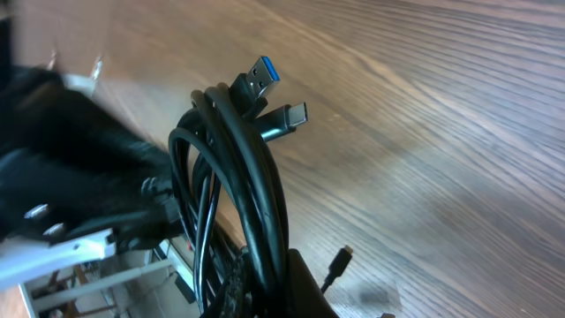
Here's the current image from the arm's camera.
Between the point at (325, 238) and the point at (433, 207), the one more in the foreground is the point at (433, 207).
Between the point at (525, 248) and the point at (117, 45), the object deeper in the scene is the point at (117, 45).
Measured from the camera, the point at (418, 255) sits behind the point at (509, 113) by 5.1 cm.
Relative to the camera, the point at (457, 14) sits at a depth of 31.0 cm.
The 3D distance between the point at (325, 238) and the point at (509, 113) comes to 26.1 cm.
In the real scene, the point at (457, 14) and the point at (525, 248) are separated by 25.3 cm, point to point.
